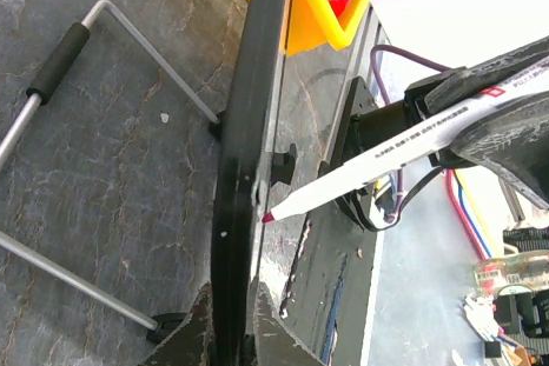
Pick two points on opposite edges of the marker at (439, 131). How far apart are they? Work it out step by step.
True size ≈ 1.0 cm
Edge pixels: (432, 117), (447, 145)
Size in pixels = √((447 - 432)² + (145 - 117)²) = 32 px
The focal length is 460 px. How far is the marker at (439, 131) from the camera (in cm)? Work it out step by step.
Distance from the camera = focal length × true size / size in pixels = 460 × 1.0 / 32 = 14.4 cm
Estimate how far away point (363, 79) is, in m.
0.549
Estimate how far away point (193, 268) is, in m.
0.274
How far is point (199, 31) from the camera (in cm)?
33.1
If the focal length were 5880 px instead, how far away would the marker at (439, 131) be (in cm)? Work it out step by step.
Distance from the camera = focal length × true size / size in pixels = 5880 × 1.0 / 32 = 183.8 cm
